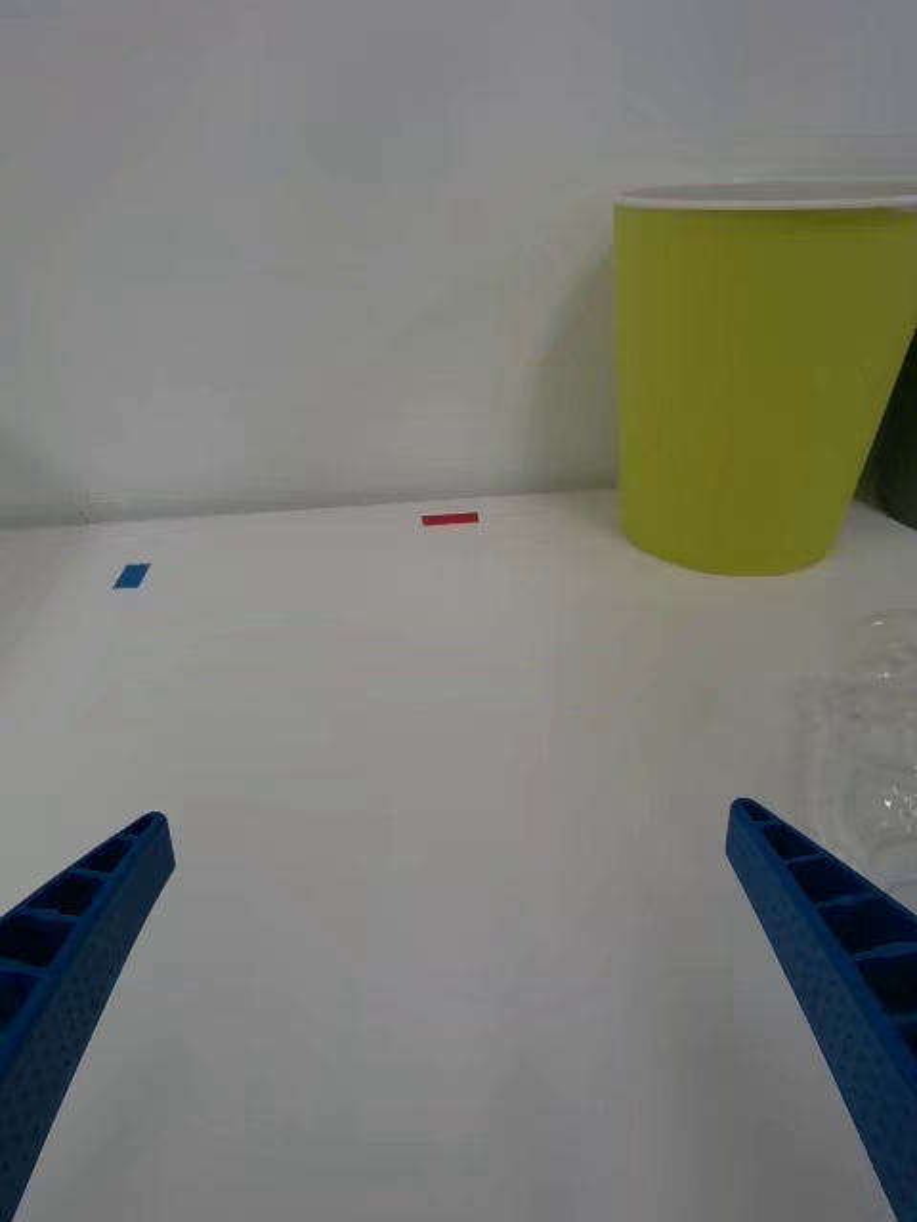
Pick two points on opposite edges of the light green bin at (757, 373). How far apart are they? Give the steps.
Real size ≈ 27.9 cm
Opposite edges: (765, 186), (765, 575)
Size in pixels = 575 - 186 = 389 px
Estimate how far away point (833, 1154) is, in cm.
22.2
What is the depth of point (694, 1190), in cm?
21.7
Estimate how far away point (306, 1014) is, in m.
0.264
